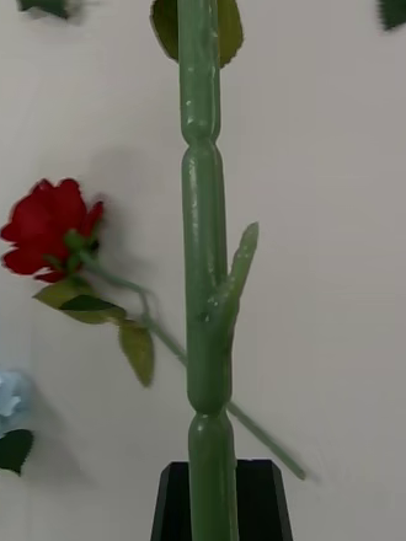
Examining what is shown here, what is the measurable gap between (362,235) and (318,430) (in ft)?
0.458

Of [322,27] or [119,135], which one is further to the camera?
[119,135]

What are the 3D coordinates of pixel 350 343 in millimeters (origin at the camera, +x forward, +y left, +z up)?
(327, -99, -49)

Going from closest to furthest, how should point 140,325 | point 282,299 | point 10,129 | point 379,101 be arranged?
point 379,101 → point 282,299 → point 140,325 → point 10,129

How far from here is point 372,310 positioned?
1.045 feet

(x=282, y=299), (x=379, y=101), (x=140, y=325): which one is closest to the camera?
(x=379, y=101)

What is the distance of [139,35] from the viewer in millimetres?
400

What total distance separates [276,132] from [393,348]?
169 millimetres

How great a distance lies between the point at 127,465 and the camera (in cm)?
43.3

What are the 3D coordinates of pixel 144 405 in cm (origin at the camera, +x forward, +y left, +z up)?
(41.9, 4.9, -11.3)

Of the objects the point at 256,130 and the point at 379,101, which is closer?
the point at 379,101

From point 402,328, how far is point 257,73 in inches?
8.14

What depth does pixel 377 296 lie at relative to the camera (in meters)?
0.316

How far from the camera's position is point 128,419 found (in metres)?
0.429

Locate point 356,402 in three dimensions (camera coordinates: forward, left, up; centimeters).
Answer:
(32.8, -10.3, -8.8)

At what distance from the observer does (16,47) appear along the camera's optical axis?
0.478 m

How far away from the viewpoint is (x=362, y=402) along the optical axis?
326 mm

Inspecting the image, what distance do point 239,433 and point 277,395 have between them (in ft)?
0.149

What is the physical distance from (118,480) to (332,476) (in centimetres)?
19.6

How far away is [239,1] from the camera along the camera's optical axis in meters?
0.351

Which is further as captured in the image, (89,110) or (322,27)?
(89,110)

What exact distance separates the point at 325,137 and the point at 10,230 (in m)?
0.256

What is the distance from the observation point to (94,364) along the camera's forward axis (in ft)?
1.463
